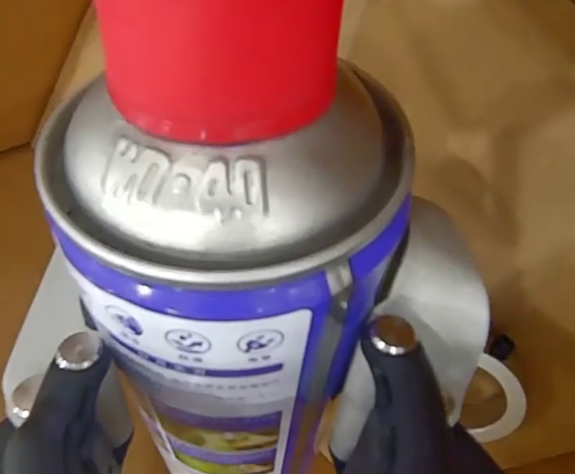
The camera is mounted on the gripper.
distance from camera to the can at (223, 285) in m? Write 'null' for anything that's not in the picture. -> 0.060 m
